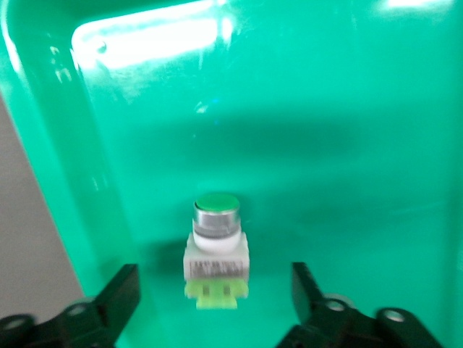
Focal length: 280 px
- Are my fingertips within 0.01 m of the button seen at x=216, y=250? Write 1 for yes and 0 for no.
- 0
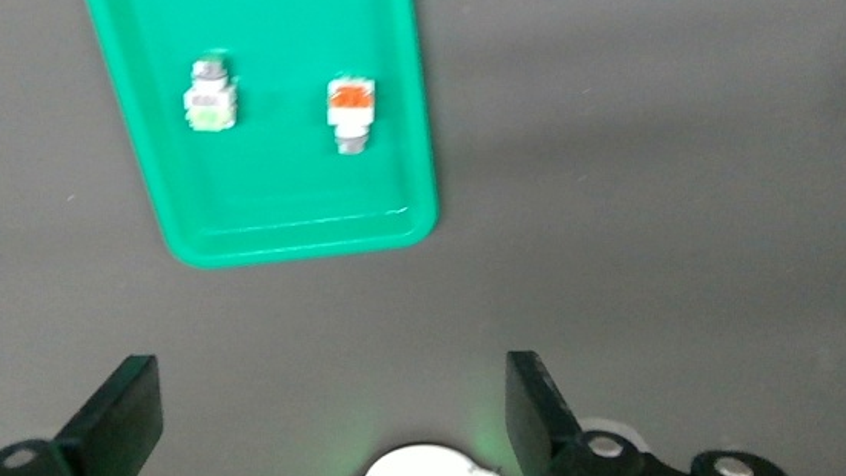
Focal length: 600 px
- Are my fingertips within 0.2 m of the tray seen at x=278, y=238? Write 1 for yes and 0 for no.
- 0
